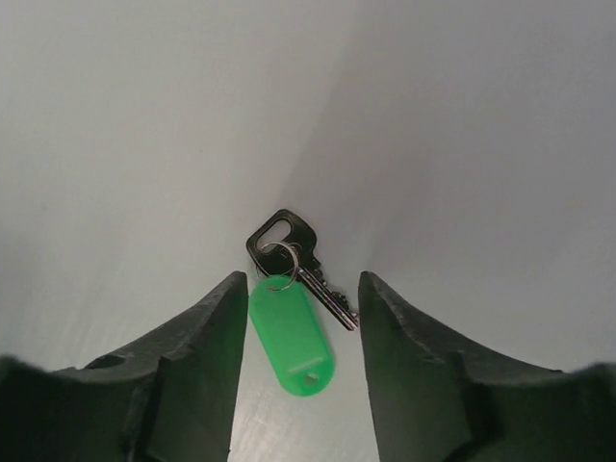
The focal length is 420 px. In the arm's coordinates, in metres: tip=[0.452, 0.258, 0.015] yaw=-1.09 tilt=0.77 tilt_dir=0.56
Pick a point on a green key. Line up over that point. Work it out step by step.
Green key: at (284, 321)
Going straight down, the gripper lands at: (303, 274)
Gap right in the picture ≈ -0.007 m
Gap up in the picture ≈ -0.018 m
Picture right, in the arm's axes = (cos(yaw), sin(yaw)) = (cos(-1.09), sin(-1.09)) = (0.462, -0.887)
Picture up, in the arm's axes = (-sin(yaw), cos(yaw)) = (0.887, 0.462)
Move = gap right · picture right + gap up · picture up = -0.007 · (0.462, -0.887) + (-0.018) · (0.887, 0.462) = (-0.019, -0.002) m
New position = tip + move = (0.452, 0.258) + (-0.019, -0.002) = (0.433, 0.256) m
Distance to move = √((-0.019)² + (-0.002)²) = 0.019 m
Lined up already (within 0.02 m)? 0.019 < 0.02, so yes
